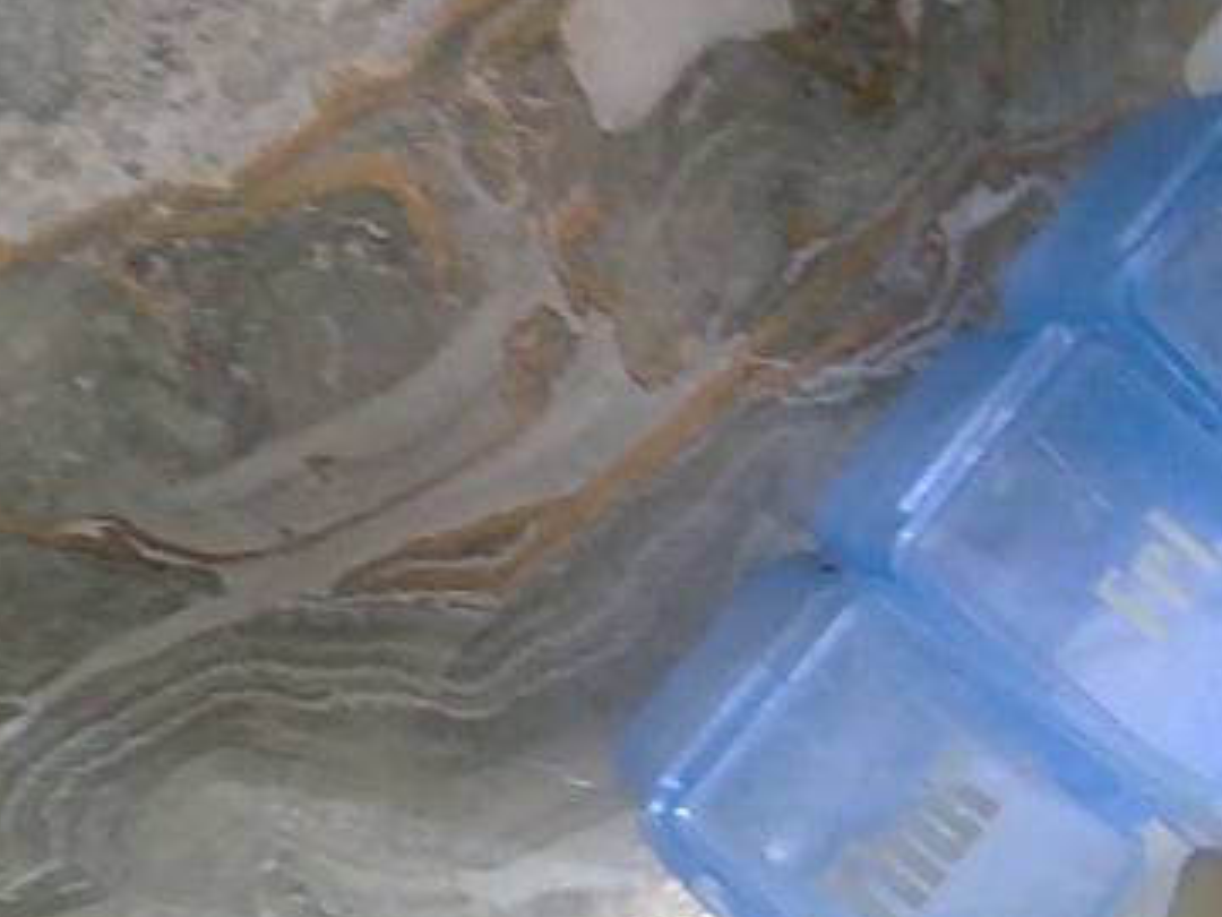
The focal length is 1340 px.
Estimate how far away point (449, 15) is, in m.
0.120
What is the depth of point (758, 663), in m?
0.109
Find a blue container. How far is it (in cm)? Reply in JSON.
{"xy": [1040, 490], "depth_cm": 10.6}
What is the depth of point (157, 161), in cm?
11.7
